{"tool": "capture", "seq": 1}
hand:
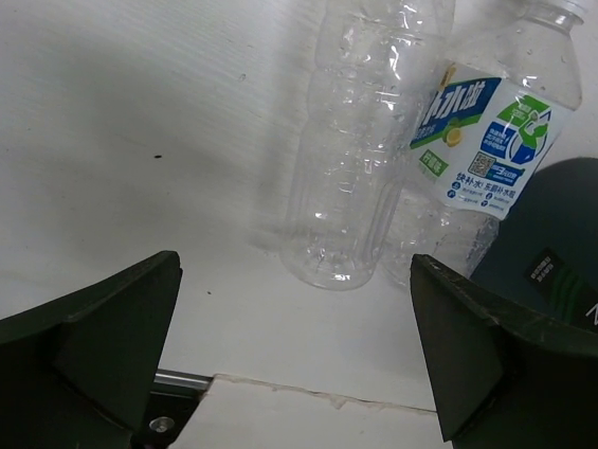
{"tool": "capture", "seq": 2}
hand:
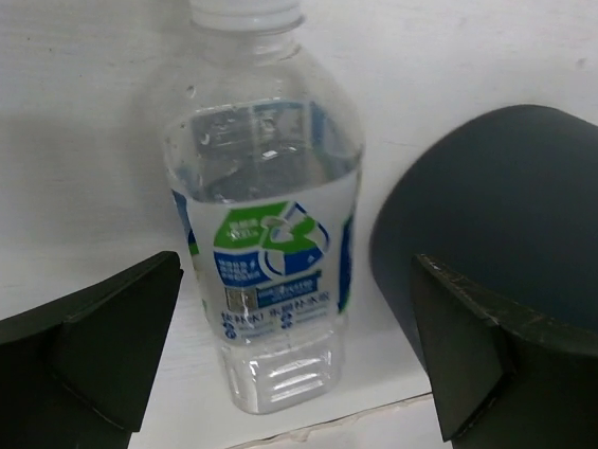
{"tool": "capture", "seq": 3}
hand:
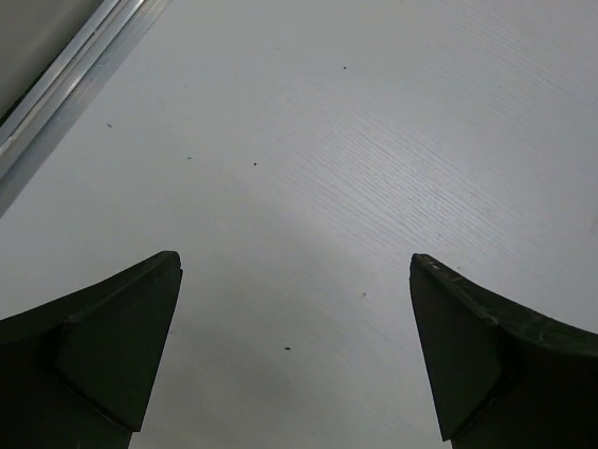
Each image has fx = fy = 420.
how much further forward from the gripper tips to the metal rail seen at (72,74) Roughly 8.4 inches.
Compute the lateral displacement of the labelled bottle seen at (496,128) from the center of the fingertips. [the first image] Right by 4.1 inches.
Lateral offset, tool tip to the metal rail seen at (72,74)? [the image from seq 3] Left by 7.3 inches.
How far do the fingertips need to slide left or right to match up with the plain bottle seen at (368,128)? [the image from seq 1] Right by 1.4 inches.
